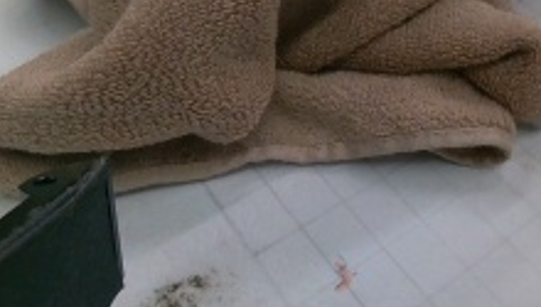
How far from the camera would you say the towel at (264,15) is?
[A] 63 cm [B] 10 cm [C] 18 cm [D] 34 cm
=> [C] 18 cm
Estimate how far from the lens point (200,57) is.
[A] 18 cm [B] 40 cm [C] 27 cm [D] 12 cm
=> [A] 18 cm
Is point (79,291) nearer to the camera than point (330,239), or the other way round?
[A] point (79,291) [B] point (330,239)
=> [A] point (79,291)
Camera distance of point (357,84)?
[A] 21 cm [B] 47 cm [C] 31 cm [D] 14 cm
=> [A] 21 cm
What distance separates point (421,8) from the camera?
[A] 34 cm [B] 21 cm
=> [B] 21 cm
